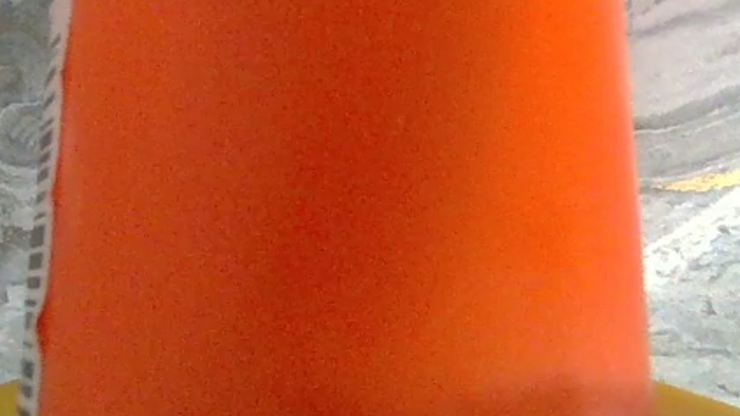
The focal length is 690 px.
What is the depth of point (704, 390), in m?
0.130
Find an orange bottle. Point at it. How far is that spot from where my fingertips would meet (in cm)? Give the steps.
Where the fingertips would meet: pixel (335, 391), depth ≈ 9.3 cm
Orange bottle: pixel (339, 323), depth ≈ 5.1 cm
Ahead = object depth - fingertip depth = 5.1 - 9.3 = -4.2 cm
Right of the fingertips ≈ 0.0 cm
Down from the fingertips ≈ -2.1 cm
Straight-line distance = √(ahead² + right² + down²) = √((-4.2)² + 0.0² + (-2.1)²) = 4.7 cm
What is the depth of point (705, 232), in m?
0.120
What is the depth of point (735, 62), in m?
0.111
